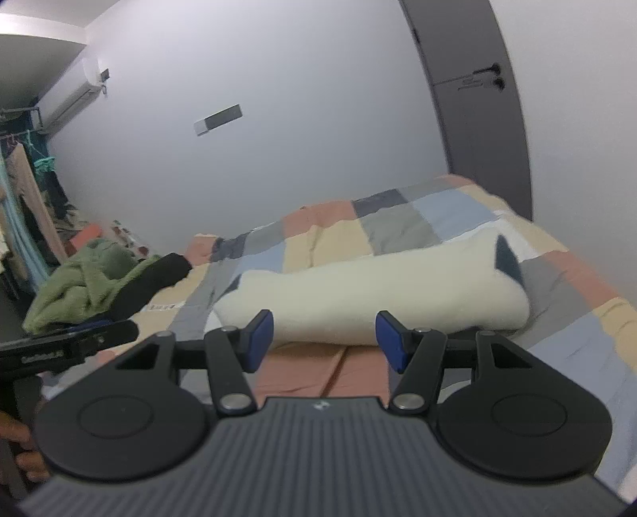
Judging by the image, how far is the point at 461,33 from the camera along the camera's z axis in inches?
40.34

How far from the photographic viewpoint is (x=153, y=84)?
5.195 feet

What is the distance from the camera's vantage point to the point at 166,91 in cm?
161.8

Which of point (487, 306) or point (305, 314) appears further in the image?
point (305, 314)

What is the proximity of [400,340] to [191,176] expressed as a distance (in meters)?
2.076

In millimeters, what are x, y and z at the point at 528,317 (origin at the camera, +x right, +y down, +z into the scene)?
(277, 95, 320)

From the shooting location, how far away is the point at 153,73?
1.549 metres

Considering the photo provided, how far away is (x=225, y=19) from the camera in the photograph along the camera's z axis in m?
1.453

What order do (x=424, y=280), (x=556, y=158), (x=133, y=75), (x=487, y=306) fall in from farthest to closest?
(x=133, y=75) > (x=556, y=158) > (x=424, y=280) > (x=487, y=306)

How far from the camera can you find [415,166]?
189.7 cm

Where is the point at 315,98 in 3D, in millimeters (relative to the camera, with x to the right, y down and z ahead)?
(-48, -946, 1716)

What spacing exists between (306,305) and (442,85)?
1.689 meters

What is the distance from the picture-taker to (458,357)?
0.269 ft

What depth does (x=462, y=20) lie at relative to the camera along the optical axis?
3.121 feet

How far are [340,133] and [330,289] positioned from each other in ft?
5.280

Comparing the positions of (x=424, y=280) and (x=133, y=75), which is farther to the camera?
(x=133, y=75)

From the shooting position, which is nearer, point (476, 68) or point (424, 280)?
point (424, 280)

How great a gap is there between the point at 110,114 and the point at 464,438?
248.3 cm

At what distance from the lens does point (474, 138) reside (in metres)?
1.373

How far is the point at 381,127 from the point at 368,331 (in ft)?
5.618

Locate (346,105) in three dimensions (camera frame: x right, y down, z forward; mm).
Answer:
(150, -905, 1738)

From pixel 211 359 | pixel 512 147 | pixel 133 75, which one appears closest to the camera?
pixel 211 359

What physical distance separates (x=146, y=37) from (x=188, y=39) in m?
0.368
